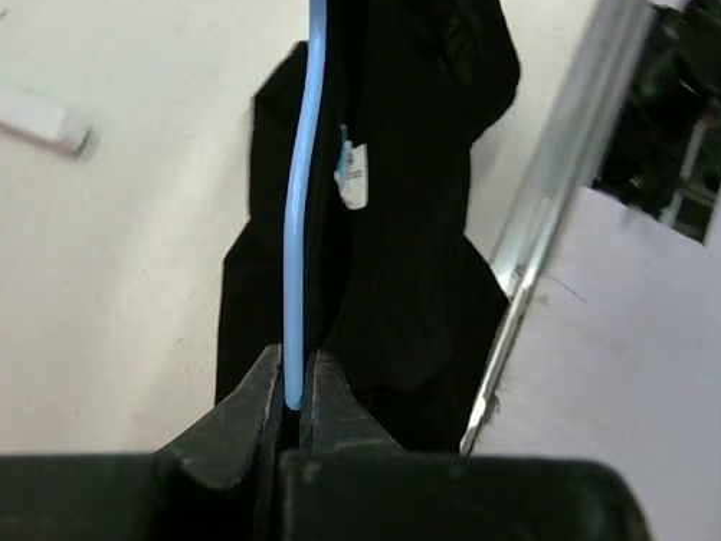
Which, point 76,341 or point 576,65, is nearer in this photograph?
point 76,341

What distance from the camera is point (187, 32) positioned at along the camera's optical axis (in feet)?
1.66

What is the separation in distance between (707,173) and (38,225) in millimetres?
587

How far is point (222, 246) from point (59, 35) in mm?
244

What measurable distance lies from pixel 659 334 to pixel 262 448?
0.48 metres

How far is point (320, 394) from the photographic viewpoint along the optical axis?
0.11 meters

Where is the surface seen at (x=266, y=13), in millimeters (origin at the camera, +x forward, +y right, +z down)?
(519, -86, -234)

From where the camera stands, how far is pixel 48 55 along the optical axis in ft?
1.58

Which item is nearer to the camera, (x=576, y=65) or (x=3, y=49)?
(x=3, y=49)

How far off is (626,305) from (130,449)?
1.377 ft

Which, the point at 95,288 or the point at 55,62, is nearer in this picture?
the point at 95,288

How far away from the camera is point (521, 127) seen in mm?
520

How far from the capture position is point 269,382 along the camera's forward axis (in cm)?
11.4

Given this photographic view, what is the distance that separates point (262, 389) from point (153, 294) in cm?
36.5

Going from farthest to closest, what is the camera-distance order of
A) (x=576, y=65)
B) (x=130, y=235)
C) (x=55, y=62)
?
(x=576, y=65)
(x=55, y=62)
(x=130, y=235)

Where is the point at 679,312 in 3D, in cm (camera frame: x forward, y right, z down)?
(49.6, 27.2, 3.7)

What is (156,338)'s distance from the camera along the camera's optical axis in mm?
434

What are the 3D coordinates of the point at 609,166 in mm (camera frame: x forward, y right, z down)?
(519, 220, -92)

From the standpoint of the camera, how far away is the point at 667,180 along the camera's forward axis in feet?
1.70

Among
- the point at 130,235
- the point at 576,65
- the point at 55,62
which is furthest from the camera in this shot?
the point at 576,65

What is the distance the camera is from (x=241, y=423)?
9.0cm

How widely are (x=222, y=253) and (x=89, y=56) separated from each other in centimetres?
21.6

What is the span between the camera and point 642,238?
0.51 m
